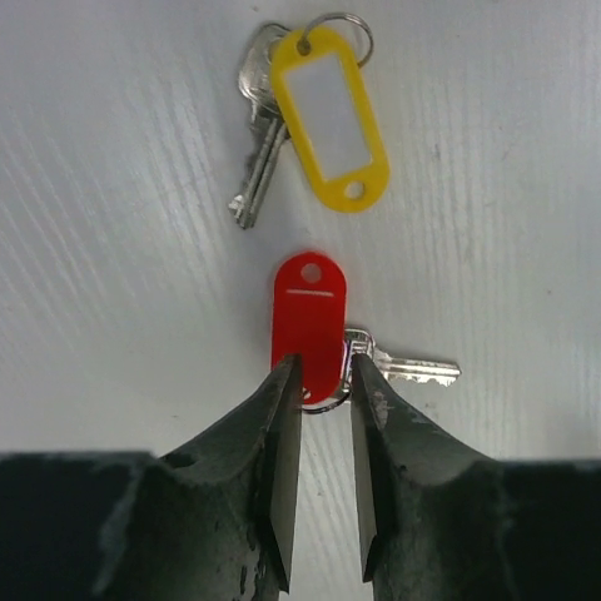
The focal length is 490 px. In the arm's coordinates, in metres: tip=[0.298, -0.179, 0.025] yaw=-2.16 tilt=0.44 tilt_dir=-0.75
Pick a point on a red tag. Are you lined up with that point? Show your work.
Red tag: pixel (308, 318)
Where the gripper would land: (323, 359)
Error right in the image ≈ -0.004 m
Error up in the image ≈ 0.014 m
Image right, in the arm's axes = (cos(yaw), sin(yaw)) = (cos(-2.16), sin(-2.16)) = (-0.556, -0.831)
Image up, in the arm's axes = (-sin(yaw), cos(yaw)) = (0.831, -0.556)
Move = error right × image right + error up × image up = -0.004 × (-0.556, -0.831) + 0.014 × (0.831, -0.556) = (0.014, -0.004) m
New position = tip + move = (0.298, -0.179) + (0.014, -0.004) = (0.312, -0.183) m
Distance to move = √(0.014² + (-0.004)²) = 0.015 m
Lined up (within 0.02 m)? 0.015 < 0.02, so yes
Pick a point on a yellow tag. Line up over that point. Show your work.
Yellow tag: pixel (322, 99)
Where the gripper would land: (323, 359)
Error right in the image ≈ 0.001 m
Error up in the image ≈ 0.074 m
Image right, in the arm's axes = (cos(yaw), sin(yaw)) = (cos(-2.16), sin(-2.16)) = (-0.556, -0.831)
Image up, in the arm's axes = (-sin(yaw), cos(yaw)) = (0.831, -0.556)
Move = error right × image right + error up × image up = 0.001 × (-0.556, -0.831) + 0.074 × (0.831, -0.556) = (0.061, -0.042) m
New position = tip + move = (0.298, -0.179) + (0.061, -0.042) = (0.359, -0.221) m
Distance to move = √(0.061² + (-0.042)²) = 0.074 m
Lined up to begin with (within 0.02 m)? 0.074 ≥ 0.02, so no
